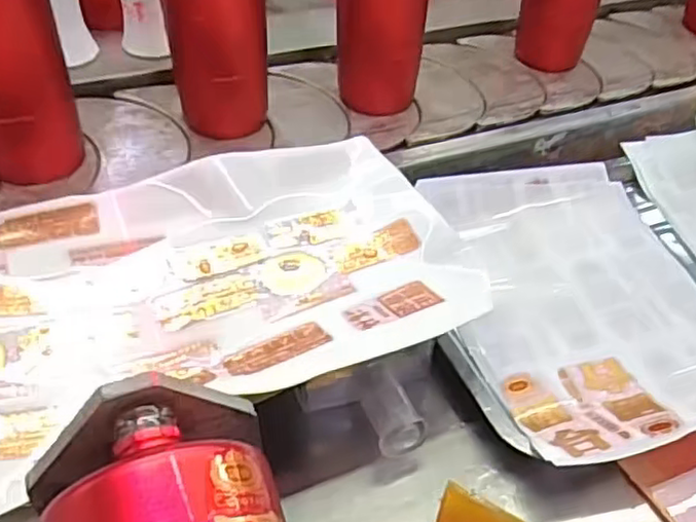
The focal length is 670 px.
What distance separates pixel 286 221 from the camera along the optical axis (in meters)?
0.494

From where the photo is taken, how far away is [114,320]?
417 mm

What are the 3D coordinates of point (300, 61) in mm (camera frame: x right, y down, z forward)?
(-49, -213, 735)

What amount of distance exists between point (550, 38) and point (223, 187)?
43.9 centimetres

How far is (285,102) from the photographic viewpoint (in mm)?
674

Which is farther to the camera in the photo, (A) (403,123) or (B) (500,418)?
(A) (403,123)

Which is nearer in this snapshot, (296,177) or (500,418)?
(500,418)

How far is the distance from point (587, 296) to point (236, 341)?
0.905ft

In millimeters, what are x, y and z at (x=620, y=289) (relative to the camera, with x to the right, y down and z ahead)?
(218, 22, 521)

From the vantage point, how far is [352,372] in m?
0.420

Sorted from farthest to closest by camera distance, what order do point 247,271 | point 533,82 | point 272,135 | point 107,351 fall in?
1. point 533,82
2. point 272,135
3. point 247,271
4. point 107,351

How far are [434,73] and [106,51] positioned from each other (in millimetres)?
337

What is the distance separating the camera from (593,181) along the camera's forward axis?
61.5 centimetres

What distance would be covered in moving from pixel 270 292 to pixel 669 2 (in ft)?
2.559

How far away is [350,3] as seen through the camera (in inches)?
24.24

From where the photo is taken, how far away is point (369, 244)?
0.478 meters

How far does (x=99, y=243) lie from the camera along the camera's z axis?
46.5 centimetres

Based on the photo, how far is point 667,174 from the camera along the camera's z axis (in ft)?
2.061

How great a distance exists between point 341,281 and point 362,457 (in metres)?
0.115

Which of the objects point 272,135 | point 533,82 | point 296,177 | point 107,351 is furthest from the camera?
point 533,82

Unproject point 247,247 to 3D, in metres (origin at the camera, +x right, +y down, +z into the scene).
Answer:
(-0.068, -0.009, 0.474)

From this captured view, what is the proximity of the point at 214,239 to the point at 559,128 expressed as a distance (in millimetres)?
361
